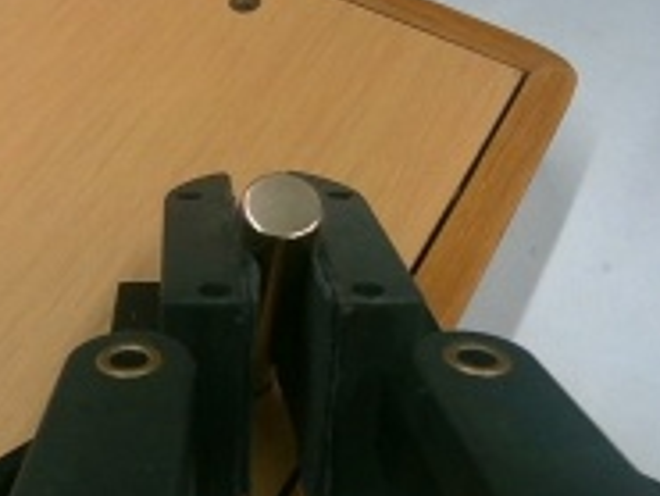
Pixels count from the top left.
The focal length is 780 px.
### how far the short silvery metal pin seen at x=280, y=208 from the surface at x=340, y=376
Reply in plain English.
The segment joining the short silvery metal pin seen at x=280, y=208 and the surface at x=340, y=376 has a length of 2.3 cm.

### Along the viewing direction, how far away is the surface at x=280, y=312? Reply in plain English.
The scene depth at the surface at x=280, y=312 is 9.6 cm.

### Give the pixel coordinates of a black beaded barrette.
I can't tell, because I don't see any black beaded barrette.

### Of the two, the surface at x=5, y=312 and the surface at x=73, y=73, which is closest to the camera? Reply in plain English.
Comparing how far the surface at x=5, y=312 and the surface at x=73, y=73 are from the camera, the nearer is the surface at x=5, y=312.

